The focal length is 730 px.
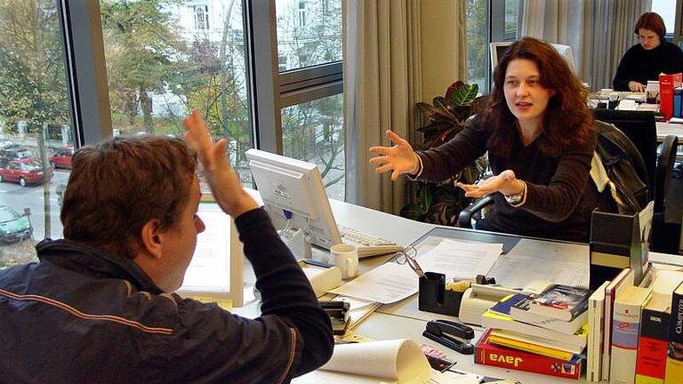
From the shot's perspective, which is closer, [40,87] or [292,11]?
[40,87]

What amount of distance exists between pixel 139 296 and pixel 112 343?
0.09 metres

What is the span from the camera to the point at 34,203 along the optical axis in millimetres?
2463

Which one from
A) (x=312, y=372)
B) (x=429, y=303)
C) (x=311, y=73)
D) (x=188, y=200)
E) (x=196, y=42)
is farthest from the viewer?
(x=311, y=73)

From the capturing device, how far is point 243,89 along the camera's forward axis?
3402mm

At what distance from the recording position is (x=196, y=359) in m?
1.01

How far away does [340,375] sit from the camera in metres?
1.58

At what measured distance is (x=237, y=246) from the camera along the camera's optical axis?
181 cm

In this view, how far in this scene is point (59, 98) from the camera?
8.30 ft

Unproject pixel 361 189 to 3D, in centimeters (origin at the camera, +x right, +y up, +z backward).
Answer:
(10, 1, -379)

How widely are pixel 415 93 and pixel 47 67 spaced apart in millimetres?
2182

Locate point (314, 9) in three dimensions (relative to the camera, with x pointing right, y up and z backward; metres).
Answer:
(-0.14, 0.92, -3.69)

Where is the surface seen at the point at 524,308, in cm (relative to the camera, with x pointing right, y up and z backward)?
(41, -26, -162)

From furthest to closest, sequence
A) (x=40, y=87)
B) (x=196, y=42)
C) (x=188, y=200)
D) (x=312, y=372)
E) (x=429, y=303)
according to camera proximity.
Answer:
(x=196, y=42) → (x=40, y=87) → (x=429, y=303) → (x=312, y=372) → (x=188, y=200)

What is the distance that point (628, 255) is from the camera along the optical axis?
5.50ft

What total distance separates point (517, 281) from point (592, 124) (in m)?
0.78

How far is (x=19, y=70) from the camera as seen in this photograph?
2357 mm

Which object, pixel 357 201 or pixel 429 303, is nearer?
pixel 429 303

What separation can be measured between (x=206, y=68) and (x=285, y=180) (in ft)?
3.91

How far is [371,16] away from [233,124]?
90cm

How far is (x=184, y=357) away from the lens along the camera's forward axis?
1.00 metres

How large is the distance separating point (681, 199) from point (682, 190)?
102 millimetres

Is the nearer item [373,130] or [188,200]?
[188,200]
